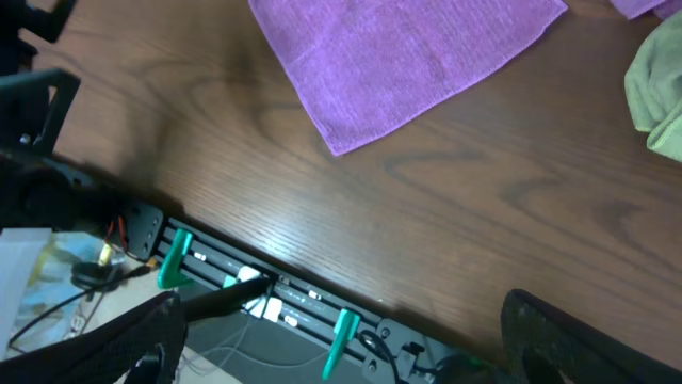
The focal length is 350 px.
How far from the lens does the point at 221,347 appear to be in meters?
0.436

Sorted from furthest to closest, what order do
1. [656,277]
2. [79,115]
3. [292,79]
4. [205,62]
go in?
1. [79,115]
2. [205,62]
3. [292,79]
4. [656,277]

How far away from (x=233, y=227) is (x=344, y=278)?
159 mm

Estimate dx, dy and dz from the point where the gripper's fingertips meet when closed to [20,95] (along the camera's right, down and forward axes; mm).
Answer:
(-203, -96, 125)

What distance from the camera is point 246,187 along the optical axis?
45.2 centimetres

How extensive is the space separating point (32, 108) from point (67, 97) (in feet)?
0.101

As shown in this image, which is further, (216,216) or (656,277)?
(216,216)

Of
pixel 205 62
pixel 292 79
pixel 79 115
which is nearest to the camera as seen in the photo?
pixel 292 79

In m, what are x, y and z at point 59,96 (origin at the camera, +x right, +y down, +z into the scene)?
(-0.189, -0.064, 0.232)

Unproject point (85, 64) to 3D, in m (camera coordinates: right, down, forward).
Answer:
(-0.396, -0.197, 0.537)

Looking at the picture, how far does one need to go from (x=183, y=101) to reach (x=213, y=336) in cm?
32.1

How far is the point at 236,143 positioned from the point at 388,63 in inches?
8.73

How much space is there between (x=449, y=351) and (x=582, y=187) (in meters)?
0.220

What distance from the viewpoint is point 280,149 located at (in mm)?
445

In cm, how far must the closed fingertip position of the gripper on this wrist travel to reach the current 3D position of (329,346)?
32.4

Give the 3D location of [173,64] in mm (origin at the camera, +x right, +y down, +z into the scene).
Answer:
(-239, -182, 498)

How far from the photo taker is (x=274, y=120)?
451 millimetres

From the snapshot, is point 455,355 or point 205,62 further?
point 205,62

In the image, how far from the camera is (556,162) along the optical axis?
0.367 m

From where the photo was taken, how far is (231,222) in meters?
0.452

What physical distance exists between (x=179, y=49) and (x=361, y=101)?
0.285m

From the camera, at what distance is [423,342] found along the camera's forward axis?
1.166 feet

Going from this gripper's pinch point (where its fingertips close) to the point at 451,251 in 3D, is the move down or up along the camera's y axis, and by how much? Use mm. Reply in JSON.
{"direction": "down", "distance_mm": 33}

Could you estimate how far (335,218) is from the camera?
42.0cm

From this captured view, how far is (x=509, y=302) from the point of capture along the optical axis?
9.2 cm

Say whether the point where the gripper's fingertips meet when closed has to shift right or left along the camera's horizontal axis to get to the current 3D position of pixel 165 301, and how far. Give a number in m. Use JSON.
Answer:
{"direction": "left", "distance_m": 0.043}

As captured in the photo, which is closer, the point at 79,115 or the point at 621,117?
the point at 621,117
